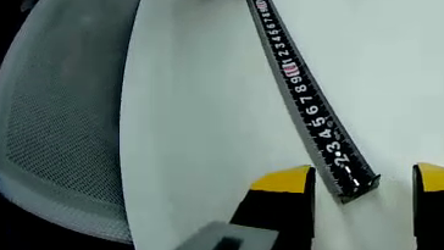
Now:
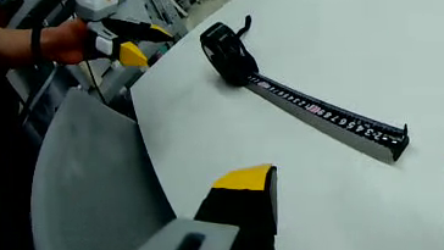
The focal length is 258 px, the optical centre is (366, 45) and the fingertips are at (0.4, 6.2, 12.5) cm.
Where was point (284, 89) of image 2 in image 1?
[278, 23]
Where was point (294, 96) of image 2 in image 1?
[282, 39]
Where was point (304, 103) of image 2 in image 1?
[286, 54]
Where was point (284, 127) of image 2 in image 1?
[253, 71]
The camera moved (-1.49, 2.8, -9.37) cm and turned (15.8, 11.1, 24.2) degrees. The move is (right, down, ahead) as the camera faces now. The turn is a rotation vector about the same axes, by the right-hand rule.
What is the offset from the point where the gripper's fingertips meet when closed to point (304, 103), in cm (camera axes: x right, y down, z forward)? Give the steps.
In image 1: (286, 54)
Lens distortion: small
With the camera's turn undone = (286, 54) rotated by (-15.8, -11.1, -24.2) degrees = (249, 180)
Disparity in y = 180 - 103 = 77 px
Pixels from centre = 180 - 45 = 135 px
Depth = (focal length * move down - pixels from centre * move ahead) / disparity = (258 * 2.8 - 135 * (-9.37)) / 77 = (722.4 - (-1264.95)) / 77 = 1987.35 / 77 = 25.8 cm
Right of the camera ~ -6.4 cm
Down from the camera ~ 5.9 cm
From the fingertips = (right, down, depth) - fingertips = (-6.4, 5.9, 25.8) - (0.4, 6.2, 12.5) = (-6.8, -0.3, 13.3) cm
Would the fingertips close on that exact spot? no
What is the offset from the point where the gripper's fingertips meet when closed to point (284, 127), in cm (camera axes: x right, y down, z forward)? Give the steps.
In image 1: (253, 71)
Lens distortion: small
With the camera's turn undone = (253, 71) rotated by (-15.8, -11.1, -24.2) degrees = (215, 221)
Disparity in y = 221 - 127 = 94 px
Pixels from centre = 221 - 45 = 176 px
Depth = (focal length * move down - pixels from centre * move ahead) / disparity = (258 * 2.8 - 176 * (-9.37)) / 94 = (722.4 - (-1649.12)) / 94 = 2371.52 / 94 = 25.2 cm
Right of the camera ~ -8.6 cm
Down from the camera ~ 8.6 cm
From the fingertips = (right, down, depth) - fingertips = (-8.6, 8.6, 25.2) - (0.4, 6.2, 12.5) = (-9.0, 2.4, 12.7) cm
Would the fingertips close on that exact spot? no
